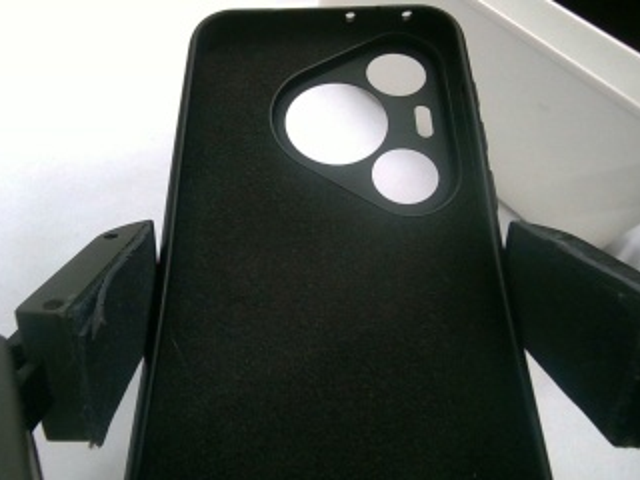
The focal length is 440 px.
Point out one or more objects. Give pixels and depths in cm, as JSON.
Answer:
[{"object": "case", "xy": [331, 301], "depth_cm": 8.8}]

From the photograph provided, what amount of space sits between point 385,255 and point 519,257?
26 mm

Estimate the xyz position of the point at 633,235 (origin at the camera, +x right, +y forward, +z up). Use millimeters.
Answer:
(235, 346, 4)

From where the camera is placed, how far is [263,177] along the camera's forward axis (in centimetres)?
10.0

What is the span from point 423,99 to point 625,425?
0.081 metres

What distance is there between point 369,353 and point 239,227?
1.48 inches

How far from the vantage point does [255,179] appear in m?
0.099

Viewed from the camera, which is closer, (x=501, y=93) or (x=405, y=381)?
(x=405, y=381)

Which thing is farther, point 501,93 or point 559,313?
point 501,93

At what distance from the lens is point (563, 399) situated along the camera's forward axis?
0.222m

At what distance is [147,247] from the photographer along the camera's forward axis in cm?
8.3

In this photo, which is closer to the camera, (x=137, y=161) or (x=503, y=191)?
(x=137, y=161)

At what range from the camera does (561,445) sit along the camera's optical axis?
205 mm

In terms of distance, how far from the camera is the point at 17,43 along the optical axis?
24.2 centimetres

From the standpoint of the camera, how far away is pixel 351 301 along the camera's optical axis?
0.290ft

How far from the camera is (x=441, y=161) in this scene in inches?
4.17

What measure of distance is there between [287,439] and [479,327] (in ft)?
0.139

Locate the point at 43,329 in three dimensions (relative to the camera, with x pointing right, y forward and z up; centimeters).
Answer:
(-3.9, 5.8, -1.3)
